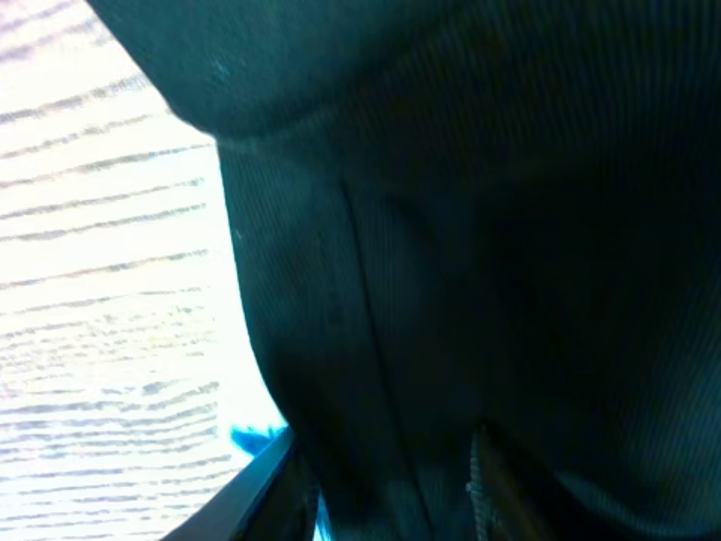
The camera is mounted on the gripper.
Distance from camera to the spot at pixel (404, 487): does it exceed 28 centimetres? no
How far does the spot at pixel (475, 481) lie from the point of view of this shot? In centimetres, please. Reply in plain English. Looks like 9.1 centimetres.
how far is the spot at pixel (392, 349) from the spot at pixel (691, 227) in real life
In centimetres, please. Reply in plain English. About 6.1 centimetres apart.
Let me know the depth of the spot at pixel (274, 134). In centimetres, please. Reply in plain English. The depth is 9.6 centimetres.
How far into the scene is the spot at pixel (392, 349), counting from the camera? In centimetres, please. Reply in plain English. I'd estimate 10.0 centimetres.
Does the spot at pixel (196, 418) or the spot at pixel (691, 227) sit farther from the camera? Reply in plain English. The spot at pixel (196, 418) is further.
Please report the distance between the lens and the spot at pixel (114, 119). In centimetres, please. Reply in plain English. Looks like 10.5 centimetres.
